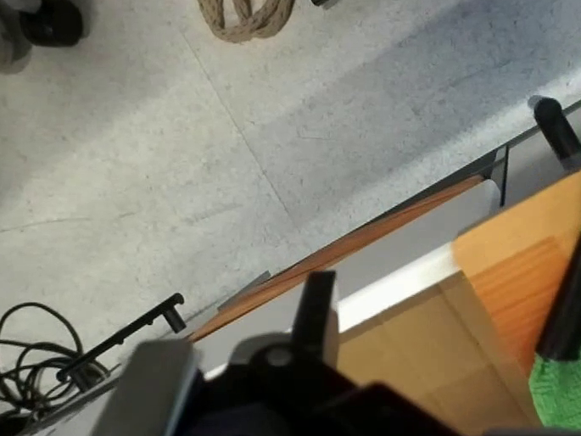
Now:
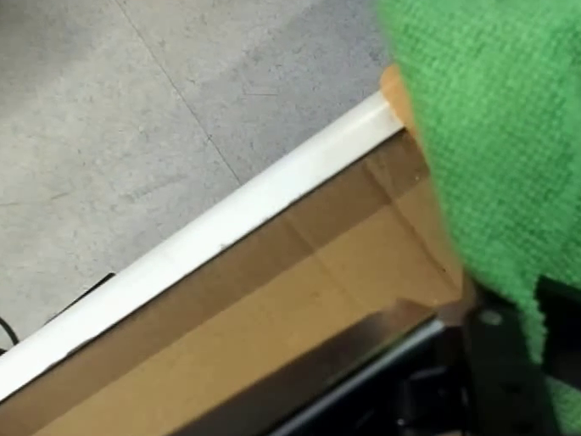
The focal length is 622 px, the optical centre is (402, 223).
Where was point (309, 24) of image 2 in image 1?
[360, 79]
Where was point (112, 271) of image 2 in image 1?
[174, 288]
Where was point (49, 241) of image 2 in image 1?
[114, 254]
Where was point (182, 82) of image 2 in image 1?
[244, 122]
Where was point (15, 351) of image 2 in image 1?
hidden
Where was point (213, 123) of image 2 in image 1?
[268, 160]
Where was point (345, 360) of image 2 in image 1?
on the gripper
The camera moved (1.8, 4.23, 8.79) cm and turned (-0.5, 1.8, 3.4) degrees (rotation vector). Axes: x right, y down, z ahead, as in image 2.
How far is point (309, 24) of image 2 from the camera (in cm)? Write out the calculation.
In image 1: (360, 79)
Lens distortion: small
Corrected for the turn = (360, 79) rotated by (0.5, -1.8, -3.4) degrees = (332, 76)
Parallax in y = 76 − 24 = 52 px
Pixels from centre = 76 − 223 = -147 px
Depth = (focal length × move down − pixels from centre × move ahead) / parallax = (622 × 4.23 − (-147) × 8.79) / 52 = (2631.06 − (-1292.13)) / 52 = 3923.19 / 52 = 75.4 cm
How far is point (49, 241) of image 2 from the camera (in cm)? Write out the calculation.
In image 1: (114, 254)
Lens distortion: small
Corrected for the turn = (114, 254) rotated by (0.5, -1.8, -3.4) degrees = (92, 267)
Parallax in x = 92 − 49 = 43 px
Pixels from centre = 92 − 402 = -310 px
Depth = (focal length × move right − pixels from centre × move ahead) / parallax = (622 × 1.8 − (-310) × 8.79) / 43 = (1119.6 − (-2724.9)) / 43 = 3844.5 / 43 = 89.4 cm
